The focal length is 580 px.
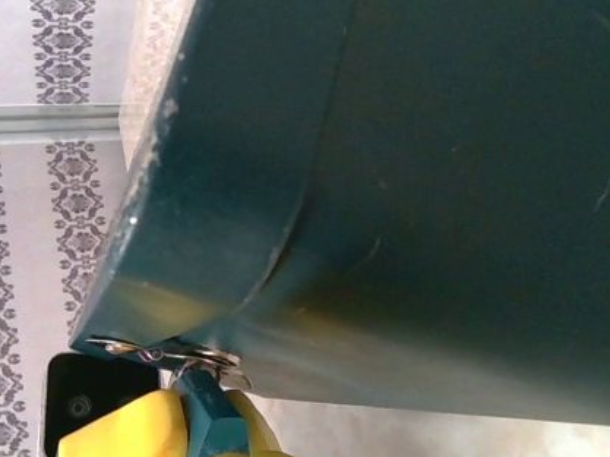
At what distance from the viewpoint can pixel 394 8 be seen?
0.069m

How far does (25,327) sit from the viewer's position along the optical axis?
713mm

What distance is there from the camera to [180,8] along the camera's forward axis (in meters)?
0.464

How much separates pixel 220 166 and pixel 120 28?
2.379 ft

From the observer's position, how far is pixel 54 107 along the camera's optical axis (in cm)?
81.2

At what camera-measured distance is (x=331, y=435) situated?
0.946ft

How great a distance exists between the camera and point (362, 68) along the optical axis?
6.7 centimetres

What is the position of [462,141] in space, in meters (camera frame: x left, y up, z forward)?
(-0.019, 0.011, 0.075)

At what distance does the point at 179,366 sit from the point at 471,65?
94 mm

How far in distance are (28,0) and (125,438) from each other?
2.136ft

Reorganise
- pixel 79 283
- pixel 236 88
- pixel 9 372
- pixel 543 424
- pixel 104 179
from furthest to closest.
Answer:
pixel 104 179
pixel 79 283
pixel 9 372
pixel 543 424
pixel 236 88

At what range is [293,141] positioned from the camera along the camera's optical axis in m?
0.064

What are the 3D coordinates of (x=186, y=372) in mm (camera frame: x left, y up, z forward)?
(27, -32, 126)

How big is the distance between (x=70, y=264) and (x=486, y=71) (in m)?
0.776

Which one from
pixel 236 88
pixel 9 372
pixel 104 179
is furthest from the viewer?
pixel 104 179

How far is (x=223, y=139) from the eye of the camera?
60mm

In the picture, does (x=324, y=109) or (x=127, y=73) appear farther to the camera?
(x=127, y=73)

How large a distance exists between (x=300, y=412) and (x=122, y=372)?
5.51 inches

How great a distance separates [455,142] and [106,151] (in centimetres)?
84.6

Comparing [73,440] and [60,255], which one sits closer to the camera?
[73,440]

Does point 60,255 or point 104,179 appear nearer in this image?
point 60,255

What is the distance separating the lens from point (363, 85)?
2.66 inches

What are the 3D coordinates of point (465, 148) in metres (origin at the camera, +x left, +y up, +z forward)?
(-0.020, 0.010, 0.075)
